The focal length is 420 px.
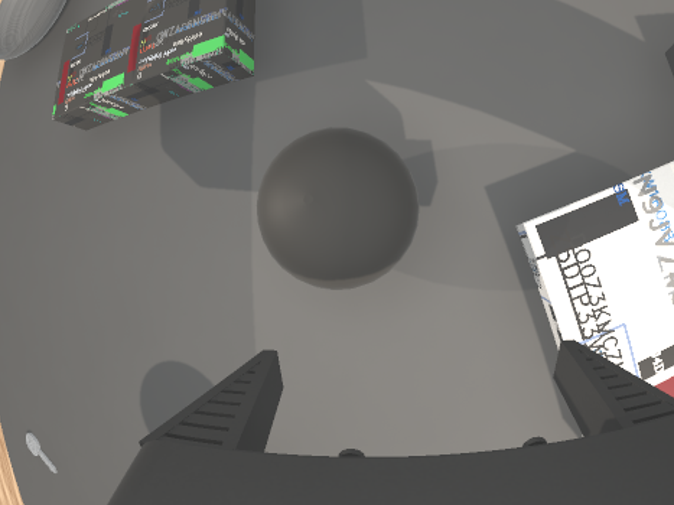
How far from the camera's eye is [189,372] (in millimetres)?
262

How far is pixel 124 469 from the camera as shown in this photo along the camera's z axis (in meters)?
0.288

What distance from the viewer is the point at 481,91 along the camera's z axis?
0.205 m

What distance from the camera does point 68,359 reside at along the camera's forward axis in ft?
0.999

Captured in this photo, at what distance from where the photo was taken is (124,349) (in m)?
0.281

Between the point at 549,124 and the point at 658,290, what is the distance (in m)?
0.104

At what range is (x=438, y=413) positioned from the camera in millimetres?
214

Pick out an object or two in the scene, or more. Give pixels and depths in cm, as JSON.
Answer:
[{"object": "bowl", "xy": [32, 0], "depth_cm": 33.9}, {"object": "ball", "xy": [338, 208], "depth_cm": 15.4}, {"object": "box", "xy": [658, 280], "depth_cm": 15.4}, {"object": "key", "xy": [38, 452], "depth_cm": 32.8}]

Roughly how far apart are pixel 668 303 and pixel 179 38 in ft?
1.001

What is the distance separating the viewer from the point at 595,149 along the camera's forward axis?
18.7 centimetres

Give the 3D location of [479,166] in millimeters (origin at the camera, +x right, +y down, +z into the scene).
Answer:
(74, -45, 207)

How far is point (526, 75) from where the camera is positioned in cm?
19.7

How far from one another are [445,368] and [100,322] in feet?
0.831

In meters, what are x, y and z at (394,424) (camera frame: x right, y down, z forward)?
(0.031, 0.098, 0.221)

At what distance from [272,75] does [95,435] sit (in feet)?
1.047
